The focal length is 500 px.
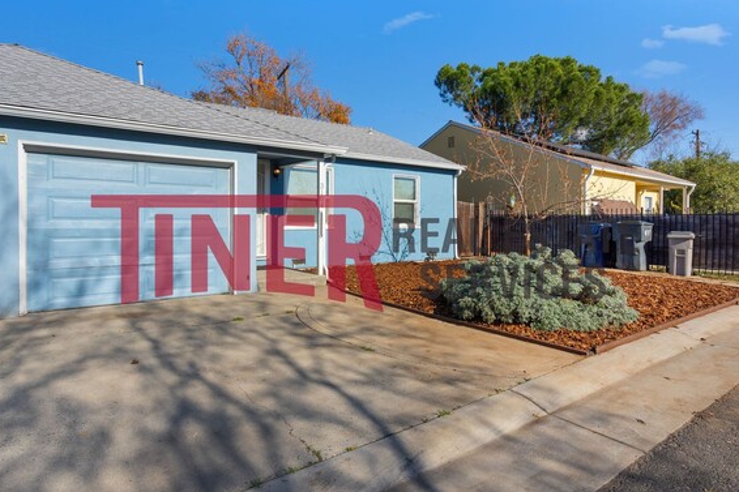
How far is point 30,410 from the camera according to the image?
360cm

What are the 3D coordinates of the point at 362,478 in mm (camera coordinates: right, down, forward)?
(-42, 1354, 2895)

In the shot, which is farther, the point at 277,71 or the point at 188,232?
the point at 277,71

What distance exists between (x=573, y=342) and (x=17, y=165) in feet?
23.5

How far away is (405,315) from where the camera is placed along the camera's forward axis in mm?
7198

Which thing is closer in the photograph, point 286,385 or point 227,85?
point 286,385

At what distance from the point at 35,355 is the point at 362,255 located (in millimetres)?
8242

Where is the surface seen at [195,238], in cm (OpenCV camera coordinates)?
(-277, -12, 794)

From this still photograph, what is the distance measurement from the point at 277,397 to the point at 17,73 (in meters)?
7.07

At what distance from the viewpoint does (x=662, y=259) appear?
43.4 feet

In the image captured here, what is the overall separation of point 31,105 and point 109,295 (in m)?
2.69

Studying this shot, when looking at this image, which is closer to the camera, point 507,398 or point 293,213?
point 507,398

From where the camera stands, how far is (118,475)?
9.18 feet

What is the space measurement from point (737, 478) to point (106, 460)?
3783mm

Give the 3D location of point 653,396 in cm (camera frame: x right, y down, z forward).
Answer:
(248, 131, 438)

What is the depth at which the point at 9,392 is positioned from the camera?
12.8 feet

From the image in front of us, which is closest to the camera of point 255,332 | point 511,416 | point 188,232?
point 511,416

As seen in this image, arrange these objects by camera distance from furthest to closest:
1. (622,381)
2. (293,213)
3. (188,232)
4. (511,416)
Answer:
(293,213), (188,232), (622,381), (511,416)

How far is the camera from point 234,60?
27037 millimetres

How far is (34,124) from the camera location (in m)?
6.47

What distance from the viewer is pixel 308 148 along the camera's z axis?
9.14 metres

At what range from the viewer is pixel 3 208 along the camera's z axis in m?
6.24

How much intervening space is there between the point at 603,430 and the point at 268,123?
36.7ft
